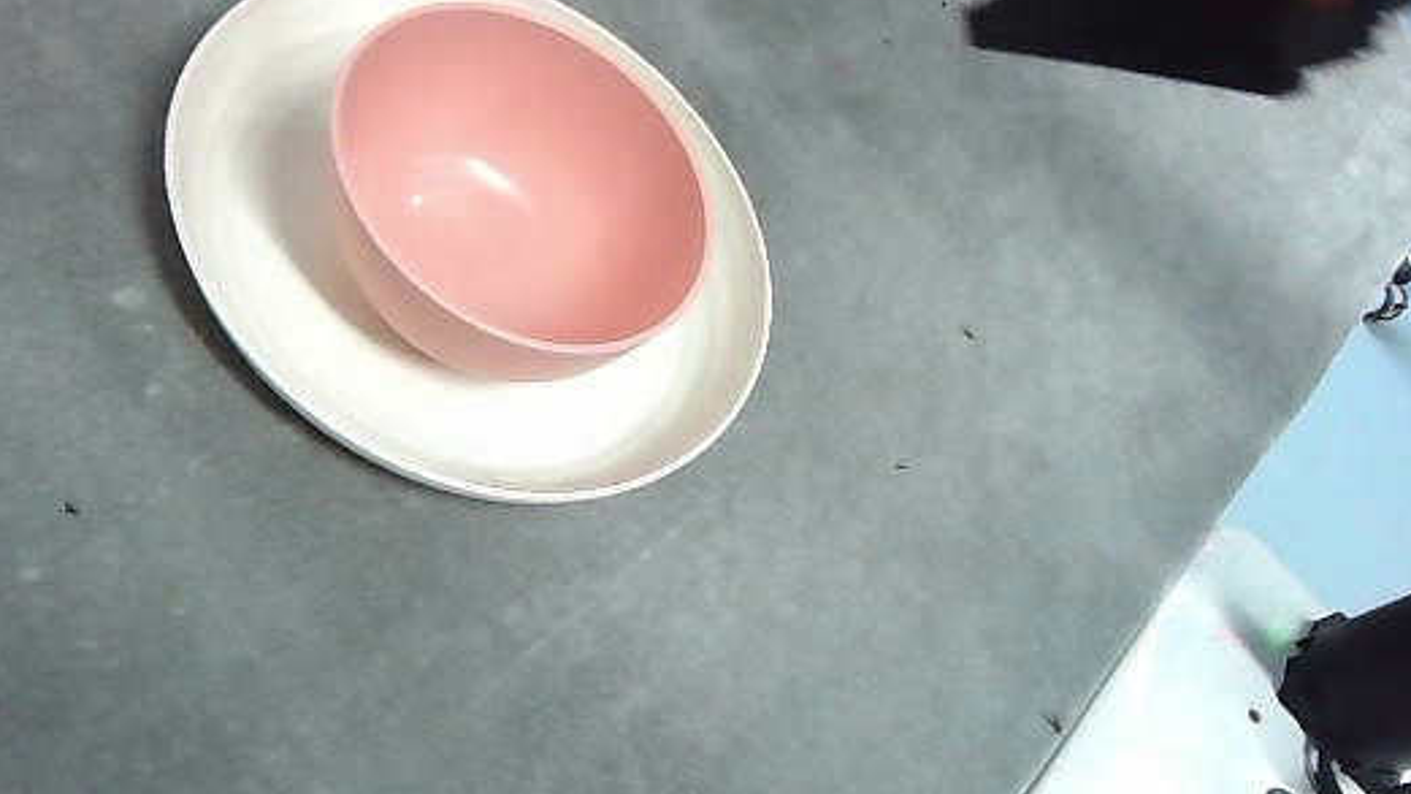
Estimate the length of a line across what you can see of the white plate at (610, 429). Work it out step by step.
Real size ≈ 20.3 cm
Opposite edges: (176, 86), (755, 376)
Size in pixels = √((755 - 176)² + (376 - 86)²) = 648 px
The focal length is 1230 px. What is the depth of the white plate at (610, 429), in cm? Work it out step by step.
Depth = focal length · real size / size in pixels = 1230 · 20.3 / 648 = 38.5 cm
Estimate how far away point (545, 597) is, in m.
0.38
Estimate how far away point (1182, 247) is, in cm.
58.7
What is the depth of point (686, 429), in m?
0.41
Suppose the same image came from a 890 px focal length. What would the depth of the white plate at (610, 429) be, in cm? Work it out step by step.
Depth = focal length · real size / size in pixels = 890 · 20.3 / 648 = 27.9 cm
